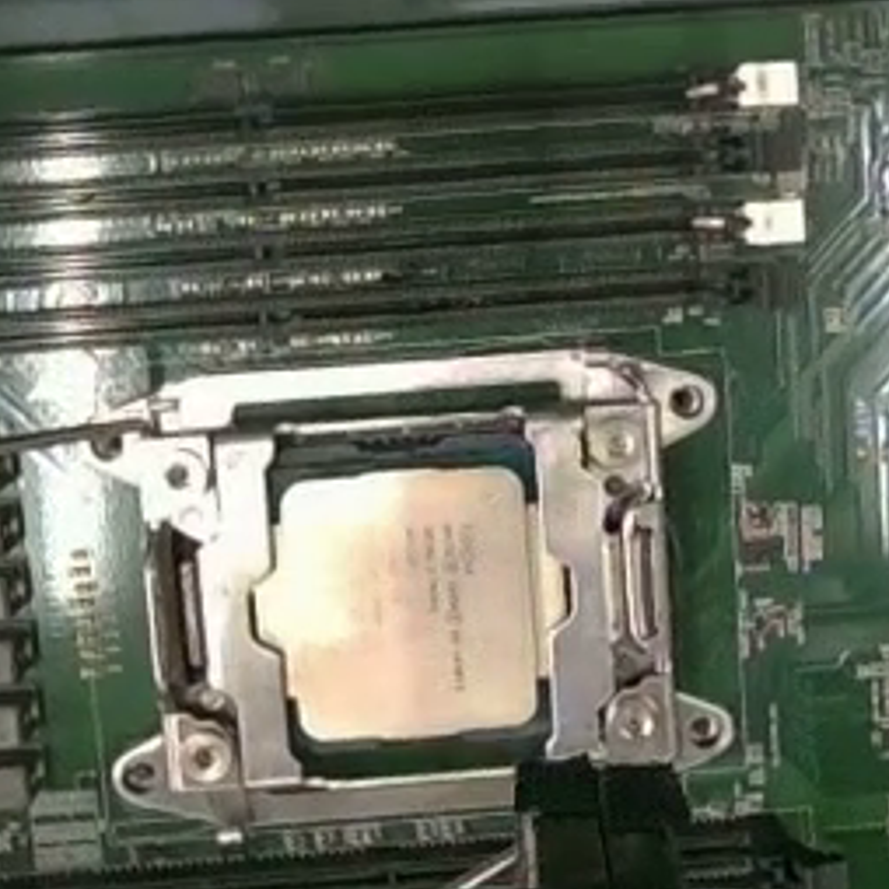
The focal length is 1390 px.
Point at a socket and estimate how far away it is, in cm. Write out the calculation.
Pixel: (414, 607)
Edges: (147, 604), (668, 569)
Apparent size = sqrt((668 - 147)^2 + (604 - 569)^2) = 522 px
True size: about 8.4 cm
Distance from the camera = focal length * true size / apparent size = 1390 * 8.4 / 522 = 22.4 cm
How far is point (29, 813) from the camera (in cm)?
23.2
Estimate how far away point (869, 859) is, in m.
0.239
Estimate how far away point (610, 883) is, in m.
0.126
